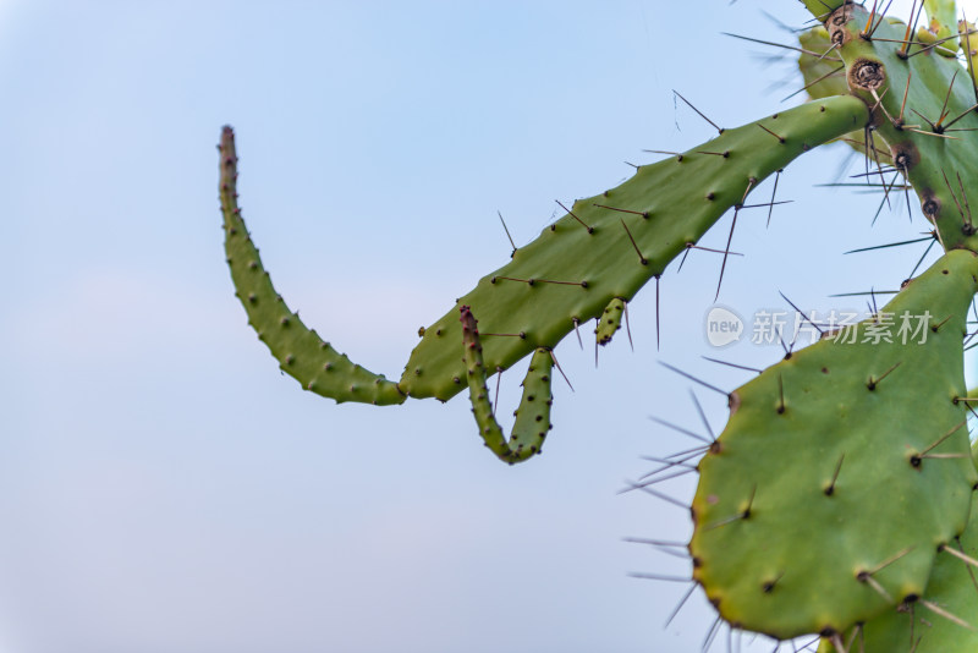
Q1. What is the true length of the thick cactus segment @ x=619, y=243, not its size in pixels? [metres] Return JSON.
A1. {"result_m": 0.280}

